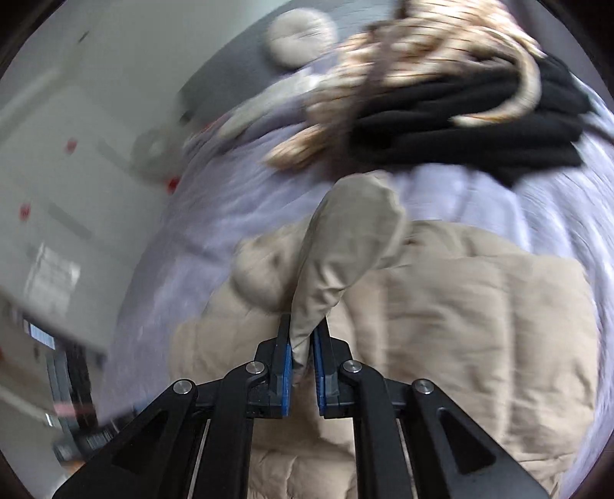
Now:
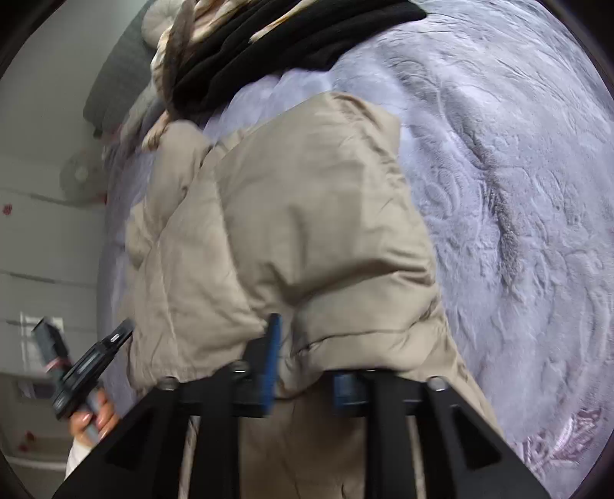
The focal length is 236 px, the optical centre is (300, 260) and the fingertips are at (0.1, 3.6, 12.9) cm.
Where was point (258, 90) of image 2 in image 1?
[452, 178]
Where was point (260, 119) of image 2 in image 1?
[463, 218]
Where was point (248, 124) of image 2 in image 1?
[449, 213]
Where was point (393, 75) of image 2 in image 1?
[566, 228]
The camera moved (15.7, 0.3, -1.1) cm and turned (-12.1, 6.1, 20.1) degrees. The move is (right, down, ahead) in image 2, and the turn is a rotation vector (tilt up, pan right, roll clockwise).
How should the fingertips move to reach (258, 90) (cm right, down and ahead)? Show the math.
In image 1: (452, 178)
Lens distortion: too large to triangulate
Estimated depth ~ 22.6 cm
Right of the camera ~ -5.0 cm
Down from the camera ~ -20.5 cm
From the fingertips = (right, down, depth) - fingertips = (-5.0, -20.5, 22.6) - (0.1, 3.6, 12.9) = (-5.1, -24.1, 9.7) cm
Between the fingers? no
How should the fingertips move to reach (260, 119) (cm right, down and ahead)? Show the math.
In image 1: (463, 218)
Lens distortion: too large to triangulate
Estimated depth ~ 21.1 cm
Right of the camera ~ -4.1 cm
Down from the camera ~ -14.6 cm
From the fingertips = (right, down, depth) - fingertips = (-4.1, -14.6, 21.1) - (0.1, 3.6, 12.9) = (-4.2, -18.2, 8.2) cm
Between the fingers? no
